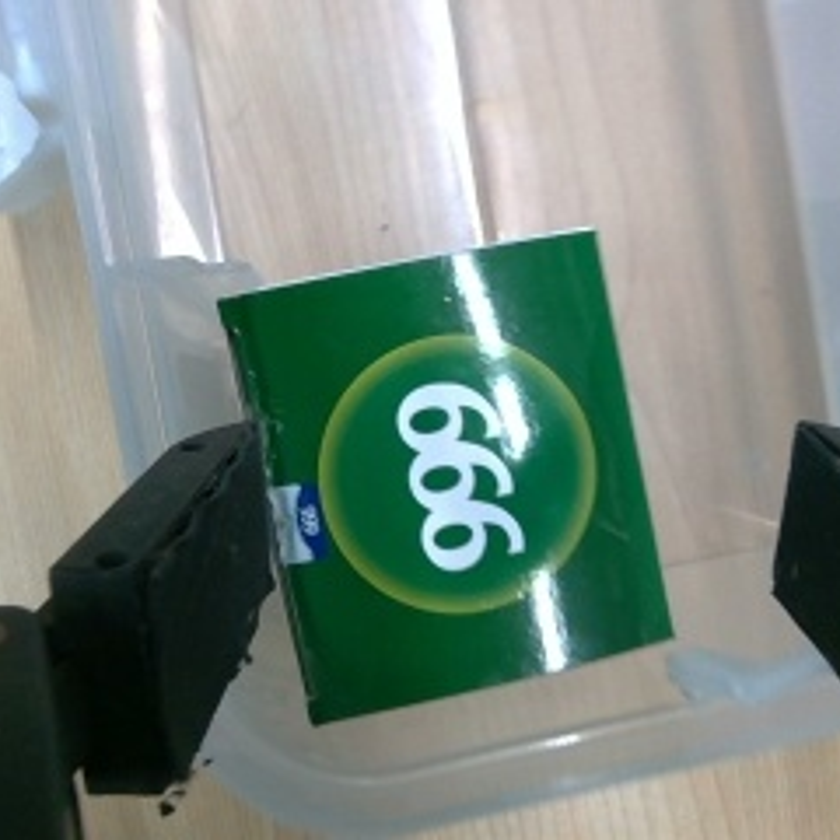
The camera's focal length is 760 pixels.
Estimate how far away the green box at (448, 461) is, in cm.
15.2
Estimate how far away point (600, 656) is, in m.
0.156
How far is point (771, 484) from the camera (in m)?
0.240
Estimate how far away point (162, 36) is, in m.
0.217
